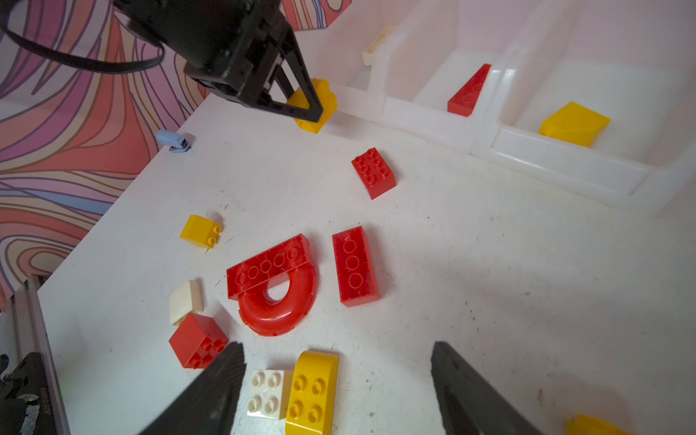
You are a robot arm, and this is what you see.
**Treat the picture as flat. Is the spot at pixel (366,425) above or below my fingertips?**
Below

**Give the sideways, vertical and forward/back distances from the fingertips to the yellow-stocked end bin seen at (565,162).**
Right 0.173 m, up 0.040 m, forward 0.122 m

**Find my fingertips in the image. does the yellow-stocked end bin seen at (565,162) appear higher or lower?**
Higher

